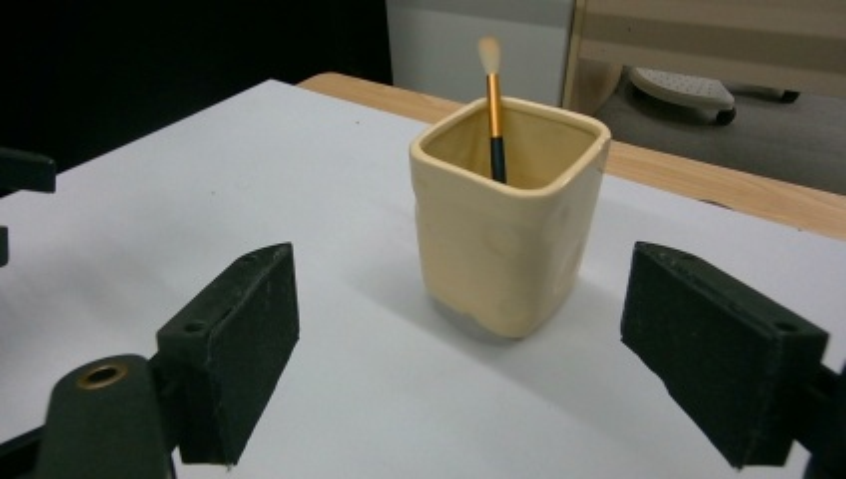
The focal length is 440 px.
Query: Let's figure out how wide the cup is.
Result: Probably around 9.7 centimetres.
